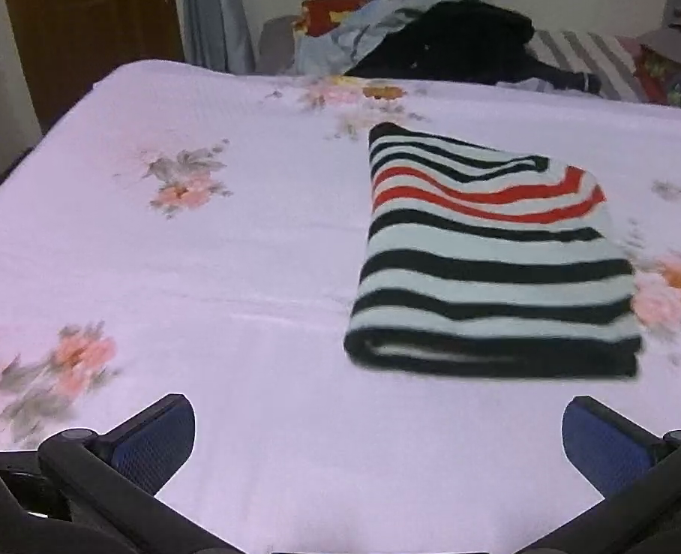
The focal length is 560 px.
- what depth is the pale pink floral sheet at pixel <247, 272> at
Round it.
- 48 centimetres.
- Given 80 centimetres, is point <199, 228> nearer the camera than that? Yes or no?
- Yes.
- Depth to point <361, 419>, please. Round it.
- 36 centimetres.
- Say the depth of point <451, 284>. Round it.
- 40 centimetres.
- I'd like to know the distance between point <199, 228> and the pale pink floral sheet at pixel <247, 272>. Round it.
- 8 centimetres.
- Checking: how far is point <200, 133> from my camera right now? Round it.
- 65 centimetres.
- Which object has the greater depth, point <55, 302> or point <578, 14>?
- Point <578, 14>.
